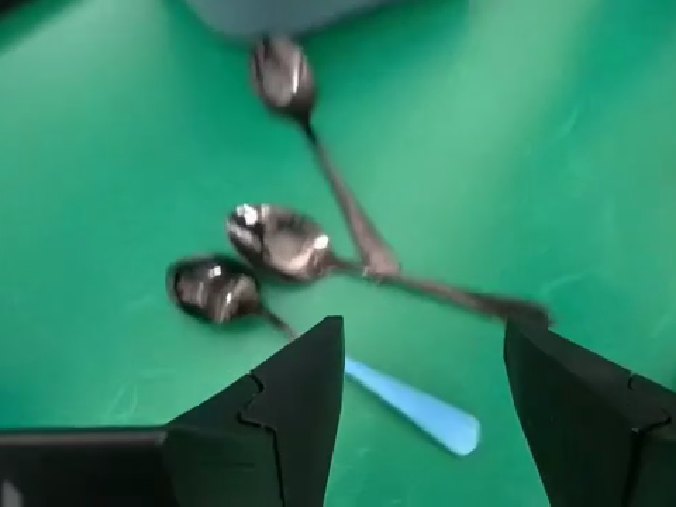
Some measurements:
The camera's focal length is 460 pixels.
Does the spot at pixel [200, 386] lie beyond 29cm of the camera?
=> no
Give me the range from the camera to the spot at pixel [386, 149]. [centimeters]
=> It's about 27.3cm away.
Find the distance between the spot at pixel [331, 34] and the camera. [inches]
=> About 12.4in.
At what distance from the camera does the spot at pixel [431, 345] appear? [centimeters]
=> 22.0cm or so.
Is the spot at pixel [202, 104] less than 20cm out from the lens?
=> no
